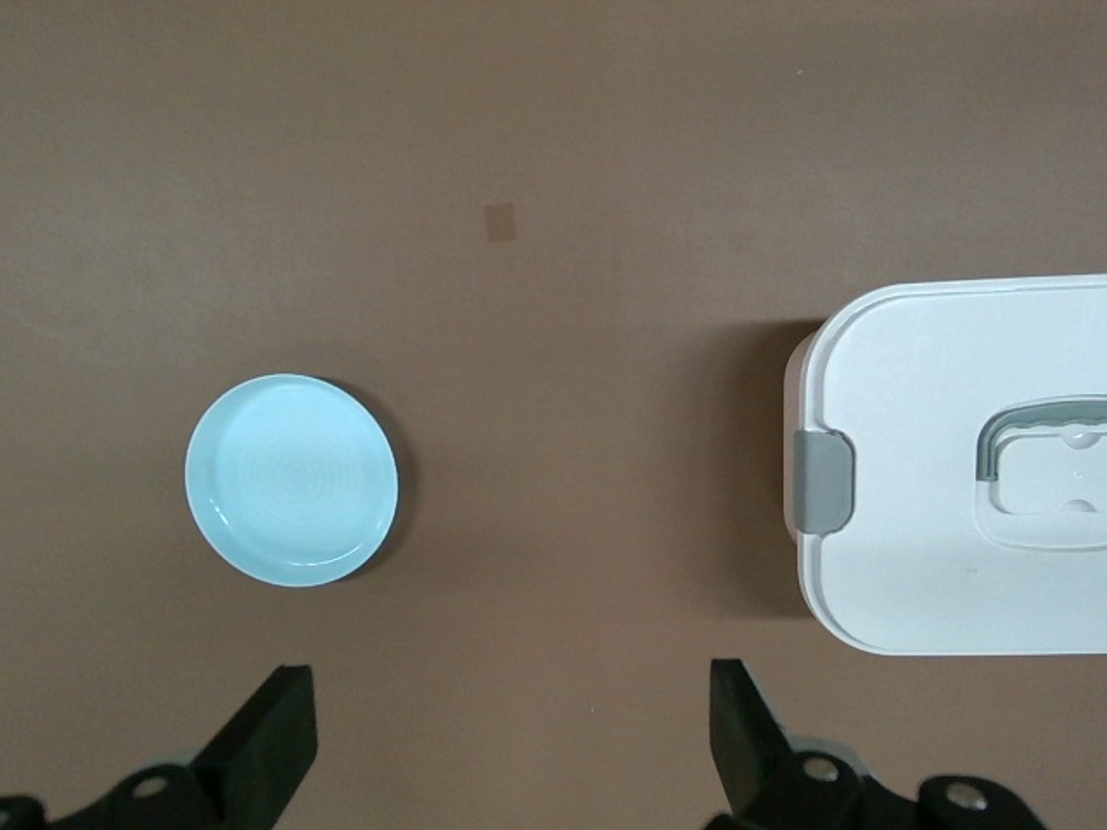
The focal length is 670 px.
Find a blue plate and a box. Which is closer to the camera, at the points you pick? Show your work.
Blue plate: pixel (291, 481), depth ≈ 58.3 cm
Box: pixel (967, 467), depth ≈ 40.7 cm
Comparison: 40.7 < 58.3
Answer: box
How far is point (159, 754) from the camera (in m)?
0.63
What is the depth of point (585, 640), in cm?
59.3
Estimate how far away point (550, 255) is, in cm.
55.1
